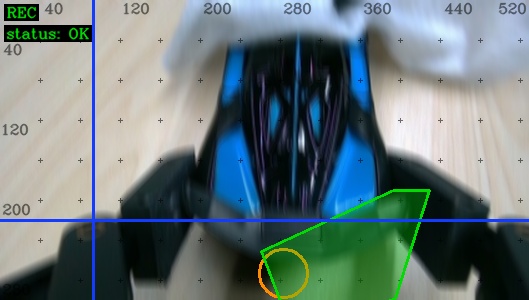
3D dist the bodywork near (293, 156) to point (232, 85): 3.6 centimeters
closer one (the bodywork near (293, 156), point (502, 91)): the bodywork near (293, 156)
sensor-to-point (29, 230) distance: 11.4 centimeters
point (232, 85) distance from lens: 9.6 centimeters
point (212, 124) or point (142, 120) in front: point (212, 124)
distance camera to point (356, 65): 9.8 centimeters
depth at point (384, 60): 14.9 centimeters
